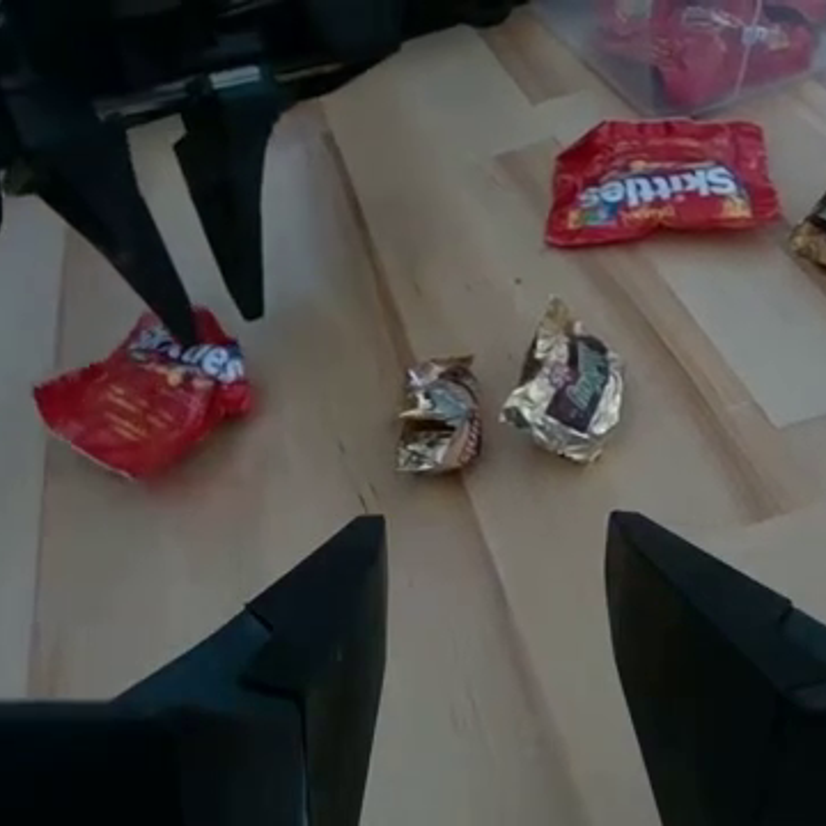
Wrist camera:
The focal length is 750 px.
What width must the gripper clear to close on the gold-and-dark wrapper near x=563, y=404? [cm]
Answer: 3 cm or so.
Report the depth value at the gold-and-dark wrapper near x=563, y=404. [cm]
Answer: Maybe 22 cm.
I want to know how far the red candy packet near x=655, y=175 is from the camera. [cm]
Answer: Estimated at 28 cm.
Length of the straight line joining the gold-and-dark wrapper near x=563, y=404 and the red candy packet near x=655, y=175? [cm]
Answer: The distance is about 12 cm.
